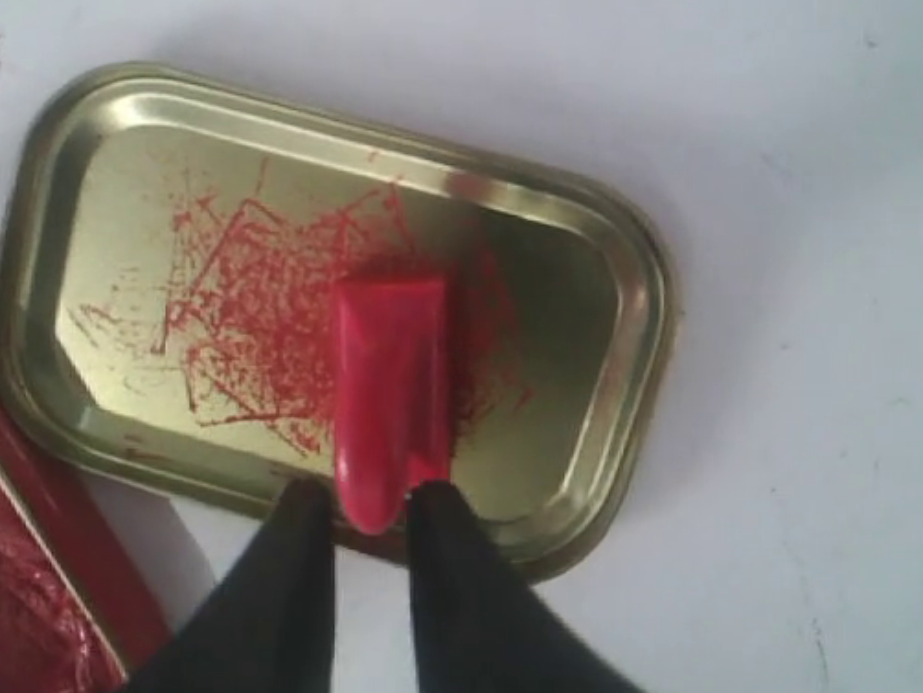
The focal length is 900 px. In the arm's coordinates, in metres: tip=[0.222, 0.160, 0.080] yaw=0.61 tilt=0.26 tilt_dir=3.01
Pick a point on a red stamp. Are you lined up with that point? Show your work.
Red stamp: pixel (394, 383)
Going straight down, the gripper lands at: (400, 513)
Error right in the picture ~ -0.003 m
Error up in the picture ~ 0.019 m
Picture right, in the arm's axes = (cos(yaw), sin(yaw)) = (cos(0.61), sin(0.61)) = (0.820, 0.573)
Picture up, in the arm's axes = (-sin(yaw), cos(yaw)) = (-0.573, 0.820)
Move = error right * picture right + error up * picture up = -0.003 * (0.820, 0.573) + 0.019 * (-0.573, 0.820) = (-0.013, 0.014) m
New position = tip + move = (0.222, 0.160) + (-0.013, 0.014) = (0.209, 0.174) m
Length of the move = sqrt((-0.013)**2 + 0.014**2) = 0.019 m
Lined up (within 0.02 m)? 0.019 < 0.02, so yes
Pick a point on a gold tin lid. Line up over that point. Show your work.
Gold tin lid: pixel (124, 197)
Going straight down, the gripper lands at: (400, 513)
Error right in the picture ~ -0.066 m
Error up in the picture ~ 0.049 m
Picture right, in the arm's axes = (cos(yaw), sin(yaw)) = (cos(0.61), sin(0.61)) = (0.820, 0.573)
Picture up, in the arm's axes = (-sin(yaw), cos(yaw)) = (-0.573, 0.820)
Move = error right * picture right + error up * picture up = -0.066 * (0.820, 0.573) + 0.049 * (-0.573, 0.820) = (-0.082, 0.002) m
New position = tip + move = (0.222, 0.160) + (-0.082, 0.002) = (0.140, 0.162) m
Length of the move = sqrt((-0.082)**2 + 0.002**2) = 0.082 m
Lined up already (within 0.02 m)? 0.082 >= 0.02, so no
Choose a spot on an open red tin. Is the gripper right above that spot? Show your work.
Open red tin: pixel (96, 559)
Going straight down, the gripper lands at: (400, 513)
Error right in the picture ~ -0.071 m
Error up in the picture ~ -0.030 m
Picture right, in the arm's axes = (cos(yaw), sin(yaw)) = (cos(0.61), sin(0.61)) = (0.820, 0.573)
Picture up, in the arm's axes = (-sin(yaw), cos(yaw)) = (-0.573, 0.820)
Move = error right * picture right + error up * picture up = -0.071 * (0.820, 0.573) + (-0.030) * (-0.573, 0.820) = (-0.041, -0.065) m
New position = tip + move = (0.222, 0.160) + (-0.041, -0.065) = (0.181, 0.095) m
Length of the move = sqrt((-0.041)**2 + (-0.065)**2) = 0.077 m
Lined up (within 0.02 m)? 0.077 >= 0.02, so no
